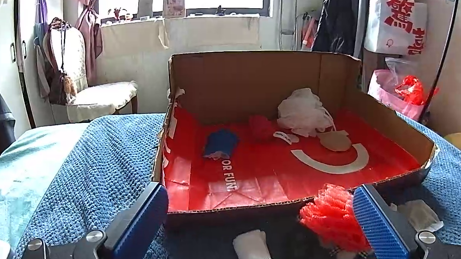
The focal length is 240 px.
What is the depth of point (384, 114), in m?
0.382
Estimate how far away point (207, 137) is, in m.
0.399
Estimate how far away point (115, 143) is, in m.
0.360
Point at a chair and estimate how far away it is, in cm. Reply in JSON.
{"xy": [101, 100], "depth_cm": 136.8}
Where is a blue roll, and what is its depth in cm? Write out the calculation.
Position in the image: (220, 143)
Endpoints: (206, 141), (235, 148)
Apparent size = √((235 - 206)² + (148 - 141)²) = 30 px
Real size ≈ 4.8 cm
Depth = focal length × real size / apparent size = 240 × 4.8 / 30 = 38.4 cm
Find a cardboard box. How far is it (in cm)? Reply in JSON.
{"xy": [246, 72], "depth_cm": 43.3}
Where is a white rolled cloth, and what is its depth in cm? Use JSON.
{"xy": [255, 256], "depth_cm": 19.0}
